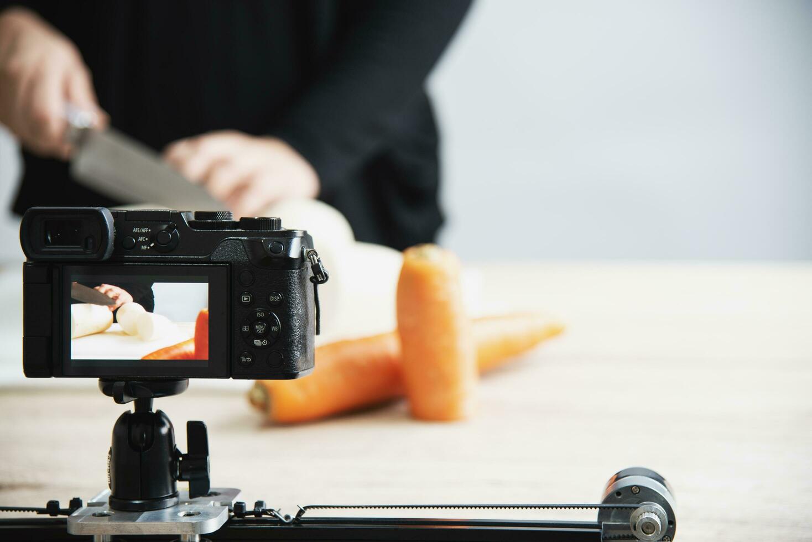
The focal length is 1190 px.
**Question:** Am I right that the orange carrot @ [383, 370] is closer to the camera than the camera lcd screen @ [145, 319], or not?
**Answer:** no

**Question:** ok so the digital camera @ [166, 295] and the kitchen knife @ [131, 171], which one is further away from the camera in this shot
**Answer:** the kitchen knife

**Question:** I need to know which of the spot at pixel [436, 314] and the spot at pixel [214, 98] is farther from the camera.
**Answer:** the spot at pixel [214, 98]

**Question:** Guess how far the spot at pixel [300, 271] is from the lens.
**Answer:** 53.7cm

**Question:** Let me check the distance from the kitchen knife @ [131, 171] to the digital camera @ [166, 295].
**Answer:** 55.1cm

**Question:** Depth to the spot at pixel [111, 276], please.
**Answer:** 52.5cm

